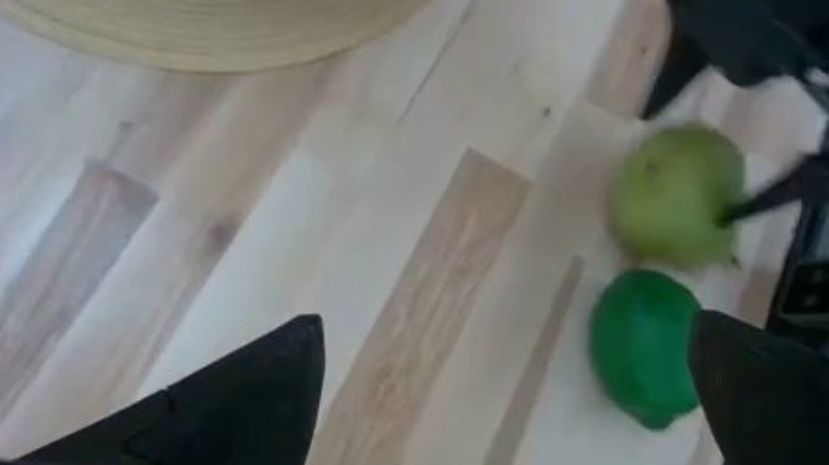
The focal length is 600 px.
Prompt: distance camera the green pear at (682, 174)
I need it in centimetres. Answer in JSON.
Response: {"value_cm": 32.7}

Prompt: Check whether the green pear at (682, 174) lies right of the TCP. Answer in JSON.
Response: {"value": true}

